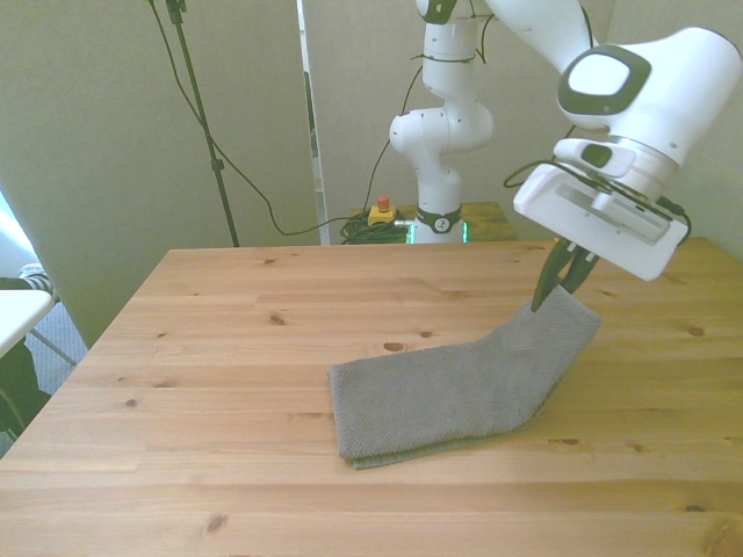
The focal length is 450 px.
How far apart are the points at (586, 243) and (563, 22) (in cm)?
34.7
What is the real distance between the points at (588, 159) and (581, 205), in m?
0.055
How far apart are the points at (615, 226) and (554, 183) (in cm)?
9.2
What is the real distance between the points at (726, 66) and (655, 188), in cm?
13.1
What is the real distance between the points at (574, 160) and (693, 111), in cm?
12.1
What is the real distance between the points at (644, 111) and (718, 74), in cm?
6.9
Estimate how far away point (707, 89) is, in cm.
46.1
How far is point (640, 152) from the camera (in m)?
0.486
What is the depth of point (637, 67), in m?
0.490
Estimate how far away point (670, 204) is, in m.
0.533
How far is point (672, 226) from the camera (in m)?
0.528
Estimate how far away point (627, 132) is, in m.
0.497
